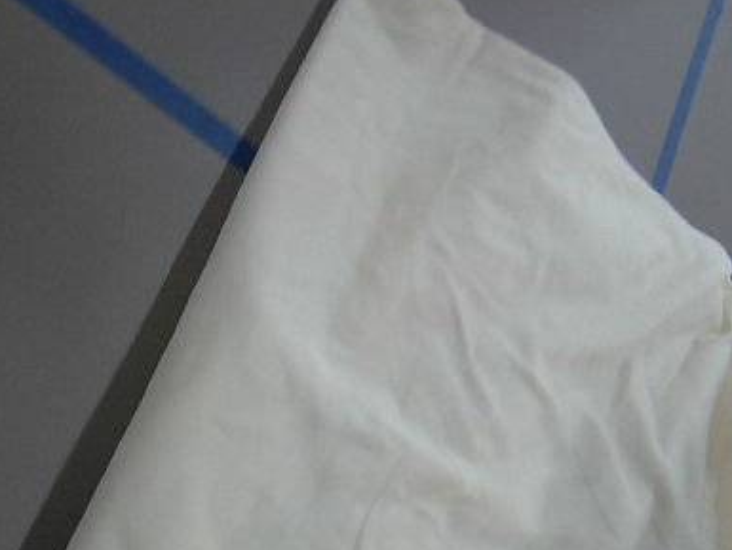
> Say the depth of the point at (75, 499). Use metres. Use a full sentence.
Seen from the camera, the point at (75, 499) lies at a depth of 0.234 metres.
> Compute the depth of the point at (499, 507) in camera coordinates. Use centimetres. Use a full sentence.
From the viewpoint of this photo, the point at (499, 507) is 31.8 centimetres away.
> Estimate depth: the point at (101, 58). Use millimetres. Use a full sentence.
The camera sees the point at (101, 58) at a depth of 254 millimetres.
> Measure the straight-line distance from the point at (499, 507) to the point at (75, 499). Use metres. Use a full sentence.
The estimated distance from the point at (75, 499) to the point at (499, 507) is 0.154 metres.
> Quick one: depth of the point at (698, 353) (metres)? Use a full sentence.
The point at (698, 353) sits 0.420 metres from the camera.
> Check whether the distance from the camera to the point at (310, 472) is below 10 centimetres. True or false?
False
